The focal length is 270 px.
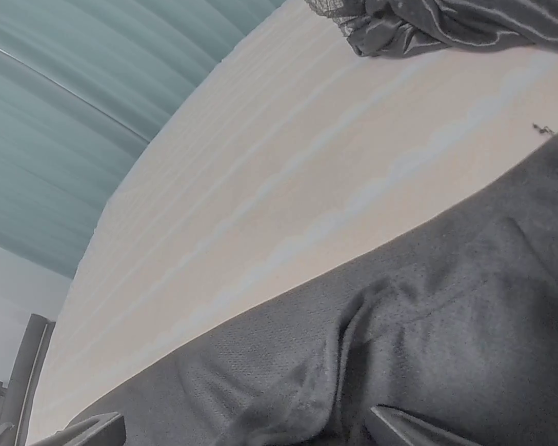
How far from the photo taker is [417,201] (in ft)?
0.411

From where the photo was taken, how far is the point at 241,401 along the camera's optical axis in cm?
10.8

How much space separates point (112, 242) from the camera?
0.576 metres

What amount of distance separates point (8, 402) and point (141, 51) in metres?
2.417

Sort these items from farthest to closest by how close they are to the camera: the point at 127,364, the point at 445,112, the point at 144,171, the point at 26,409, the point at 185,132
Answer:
the point at 26,409, the point at 144,171, the point at 185,132, the point at 127,364, the point at 445,112

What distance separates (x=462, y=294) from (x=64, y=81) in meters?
1.796

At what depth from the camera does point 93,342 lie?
333 mm

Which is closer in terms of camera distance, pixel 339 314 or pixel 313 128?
pixel 339 314

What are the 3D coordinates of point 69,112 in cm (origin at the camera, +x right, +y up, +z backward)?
(-116.7, 71.3, -124.5)

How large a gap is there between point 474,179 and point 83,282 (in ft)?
2.950

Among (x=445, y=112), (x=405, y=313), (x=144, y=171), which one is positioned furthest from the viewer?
(x=144, y=171)

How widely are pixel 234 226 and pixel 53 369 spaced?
72.4cm

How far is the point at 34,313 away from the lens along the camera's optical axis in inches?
61.24

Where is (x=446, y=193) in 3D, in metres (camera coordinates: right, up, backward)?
(0.078, 0.016, -0.118)

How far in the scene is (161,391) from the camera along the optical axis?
0.157 metres

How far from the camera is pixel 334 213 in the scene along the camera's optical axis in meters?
0.156

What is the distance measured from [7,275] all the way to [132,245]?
7.517 feet

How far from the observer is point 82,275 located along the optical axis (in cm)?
73.3

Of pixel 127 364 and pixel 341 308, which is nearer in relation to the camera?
pixel 341 308

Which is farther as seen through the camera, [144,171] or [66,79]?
[66,79]

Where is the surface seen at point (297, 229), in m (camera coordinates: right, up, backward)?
(0.011, -0.004, -0.169)

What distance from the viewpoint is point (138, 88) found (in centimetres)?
129.1

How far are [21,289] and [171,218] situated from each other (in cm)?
239.5
